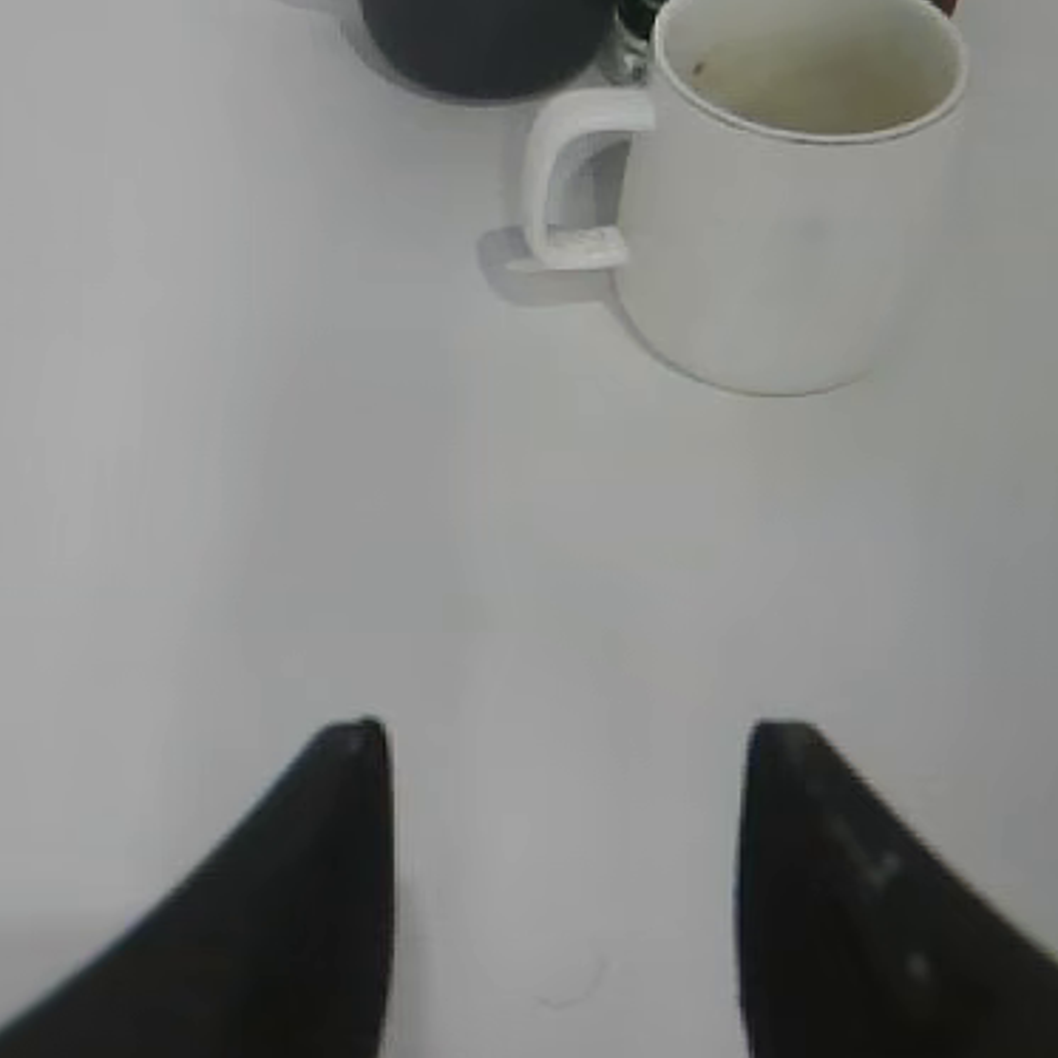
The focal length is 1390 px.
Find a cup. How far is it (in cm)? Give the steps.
Pixel: (750, 262)
Edge pixels: (598, 88), (924, 241)
Apparent span = √((924 − 598)² + (241 − 88)²) = 360 px
Physical span ≈ 9.7 cm
Distance = focal length × physical span / apparent span = 1390 × 9.7 / 360 = 37.5 cm
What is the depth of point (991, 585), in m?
0.35
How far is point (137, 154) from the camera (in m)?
0.46
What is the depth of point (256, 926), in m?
0.08
